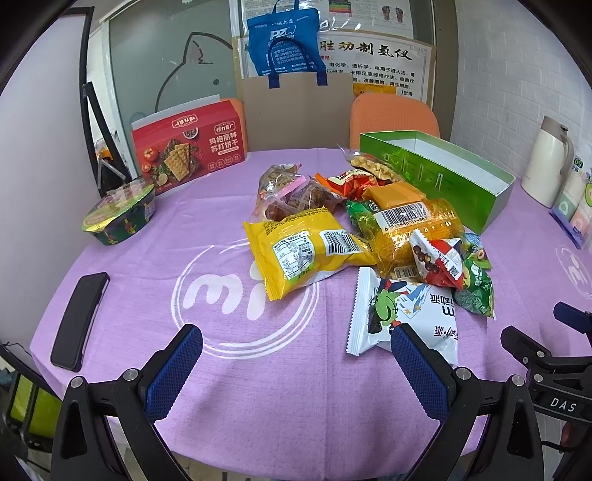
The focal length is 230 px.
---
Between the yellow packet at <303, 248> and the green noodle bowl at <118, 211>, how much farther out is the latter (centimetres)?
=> ~7.8cm
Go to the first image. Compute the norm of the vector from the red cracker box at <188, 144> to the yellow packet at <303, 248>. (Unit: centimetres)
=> ~36.2cm
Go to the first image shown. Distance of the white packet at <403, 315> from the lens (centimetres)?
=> ~14.5cm
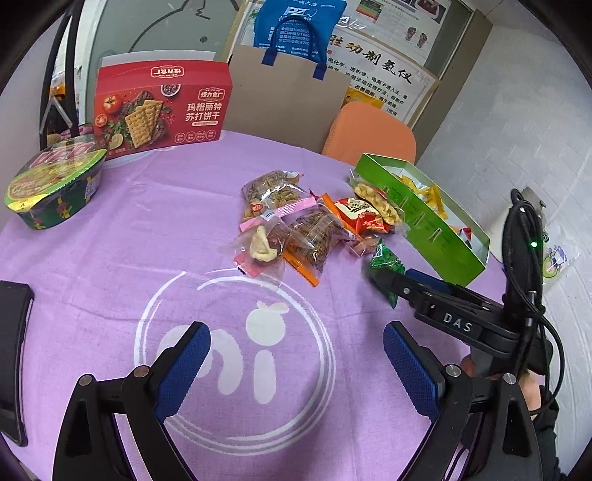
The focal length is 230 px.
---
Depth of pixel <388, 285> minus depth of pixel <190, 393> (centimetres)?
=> ~8.1cm
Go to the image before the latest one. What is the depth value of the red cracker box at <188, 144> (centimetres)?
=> ~37.5cm
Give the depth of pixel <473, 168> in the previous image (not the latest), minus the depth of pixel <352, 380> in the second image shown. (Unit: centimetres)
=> 19.6cm
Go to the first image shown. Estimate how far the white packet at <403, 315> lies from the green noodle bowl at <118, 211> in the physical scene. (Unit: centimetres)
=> ~38.2cm
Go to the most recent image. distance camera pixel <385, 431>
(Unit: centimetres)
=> ~13.4cm
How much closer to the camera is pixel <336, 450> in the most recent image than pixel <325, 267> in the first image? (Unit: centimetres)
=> 8.9cm
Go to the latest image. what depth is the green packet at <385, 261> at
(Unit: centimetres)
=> ~23.1cm
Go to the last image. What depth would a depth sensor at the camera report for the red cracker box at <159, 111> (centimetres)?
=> ~23.7cm
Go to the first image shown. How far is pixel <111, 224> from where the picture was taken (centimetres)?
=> ~25.0cm
